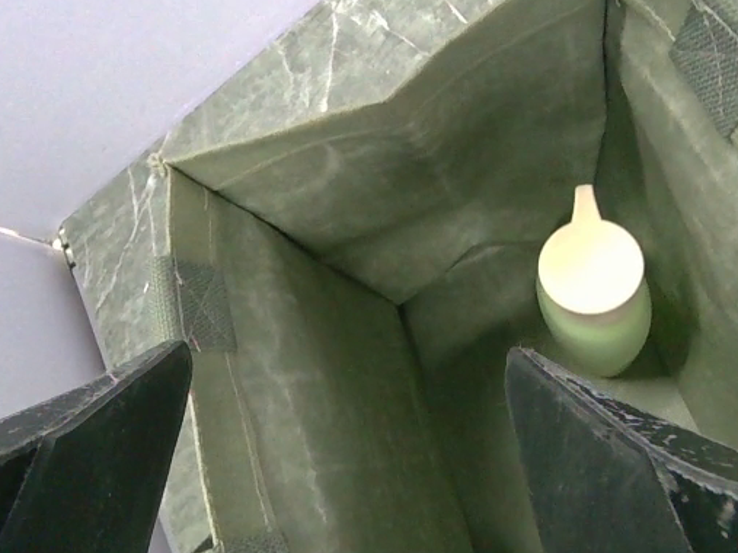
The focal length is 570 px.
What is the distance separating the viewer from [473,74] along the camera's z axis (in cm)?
23.7

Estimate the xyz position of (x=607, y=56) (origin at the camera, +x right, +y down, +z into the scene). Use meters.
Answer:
(0.105, -0.097, 0.253)

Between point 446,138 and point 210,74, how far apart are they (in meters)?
0.441

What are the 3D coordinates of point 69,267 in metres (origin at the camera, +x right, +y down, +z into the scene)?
(-0.375, -0.012, 0.696)

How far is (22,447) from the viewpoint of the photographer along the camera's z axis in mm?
79

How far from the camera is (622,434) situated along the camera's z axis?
0.089 m

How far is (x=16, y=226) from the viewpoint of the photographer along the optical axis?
0.661 meters

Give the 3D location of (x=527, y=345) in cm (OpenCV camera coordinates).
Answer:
(12.5, 5.5, 45.3)

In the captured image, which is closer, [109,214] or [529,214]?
[529,214]

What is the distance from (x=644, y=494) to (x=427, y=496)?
30.7 cm

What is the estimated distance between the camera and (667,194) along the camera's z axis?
0.266 meters

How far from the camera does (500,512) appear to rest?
43.3 cm

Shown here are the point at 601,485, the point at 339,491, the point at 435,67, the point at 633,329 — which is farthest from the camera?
the point at 633,329

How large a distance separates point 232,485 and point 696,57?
0.709 ft

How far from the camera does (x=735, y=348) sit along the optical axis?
26.9 centimetres

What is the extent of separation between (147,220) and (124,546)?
57.4 centimetres

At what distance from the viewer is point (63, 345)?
617mm

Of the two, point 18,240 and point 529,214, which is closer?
point 529,214

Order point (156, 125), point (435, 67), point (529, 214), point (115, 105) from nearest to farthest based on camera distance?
point (435, 67) → point (529, 214) → point (115, 105) → point (156, 125)

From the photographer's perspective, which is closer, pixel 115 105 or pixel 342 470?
pixel 342 470

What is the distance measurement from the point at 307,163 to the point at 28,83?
16.70 inches

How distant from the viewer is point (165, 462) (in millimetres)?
133

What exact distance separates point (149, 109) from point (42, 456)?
2.015ft
